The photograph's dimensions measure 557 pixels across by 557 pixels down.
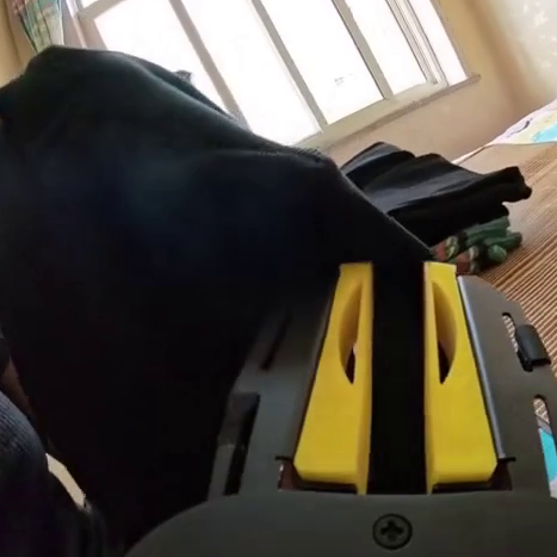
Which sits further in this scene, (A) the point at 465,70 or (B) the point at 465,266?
(A) the point at 465,70

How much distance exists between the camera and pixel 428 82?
2.067m

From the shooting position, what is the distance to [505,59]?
1.715 meters

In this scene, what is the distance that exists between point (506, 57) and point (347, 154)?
1450mm

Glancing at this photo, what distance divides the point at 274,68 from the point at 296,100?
26.6cm

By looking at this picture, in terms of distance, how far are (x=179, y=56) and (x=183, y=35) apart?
157 mm

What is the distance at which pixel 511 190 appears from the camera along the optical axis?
1.955 ft

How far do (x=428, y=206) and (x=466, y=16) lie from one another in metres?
2.287

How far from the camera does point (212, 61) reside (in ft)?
6.345

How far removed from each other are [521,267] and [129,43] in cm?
251.1

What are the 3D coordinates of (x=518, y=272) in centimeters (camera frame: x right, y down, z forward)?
(47.5, -1.2, 54.7)

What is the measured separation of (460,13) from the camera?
1.704m

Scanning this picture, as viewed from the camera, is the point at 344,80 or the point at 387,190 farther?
the point at 344,80

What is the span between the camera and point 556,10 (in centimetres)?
111.7

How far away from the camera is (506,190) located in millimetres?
596

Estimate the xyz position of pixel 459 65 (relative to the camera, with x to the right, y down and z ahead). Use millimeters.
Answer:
(1168, -1547, 1825)

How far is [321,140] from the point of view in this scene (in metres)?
2.025

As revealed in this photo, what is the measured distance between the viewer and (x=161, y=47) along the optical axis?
1.884 m

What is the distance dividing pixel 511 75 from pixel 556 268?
89.09 inches

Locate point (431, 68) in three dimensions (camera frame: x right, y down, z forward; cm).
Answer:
(102.6, -159.2, 201.1)
